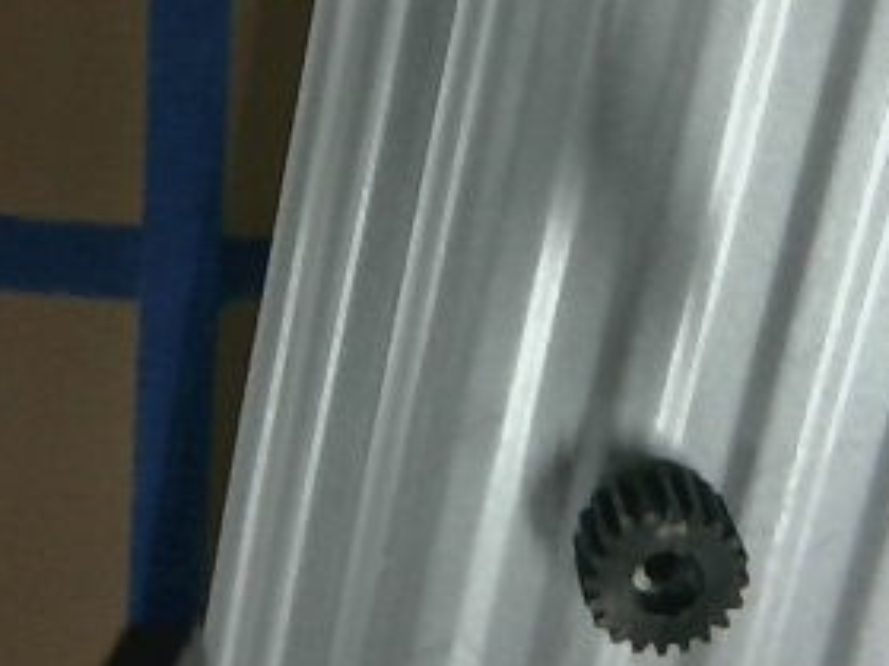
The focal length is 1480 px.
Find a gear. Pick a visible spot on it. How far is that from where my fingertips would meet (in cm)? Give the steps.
Where the fingertips would meet: pixel (642, 645), depth: about 16.0 cm
Gear: pixel (658, 540), depth: about 18.3 cm
Ahead = object depth - fingertip depth = 18.3 - 16.0 = 2.3 cm
Right of the fingertips: about 0.4 cm
Down from the fingertips: about -0.5 cm
Distance = sqrt(ahead^2 + right^2 + down^2) = sqrt(2.3^2 + 0.4^2 + (-0.5)^2) = 2.4 cm
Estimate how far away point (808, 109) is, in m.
0.184
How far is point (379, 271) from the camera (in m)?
0.185
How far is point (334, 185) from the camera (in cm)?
17.9
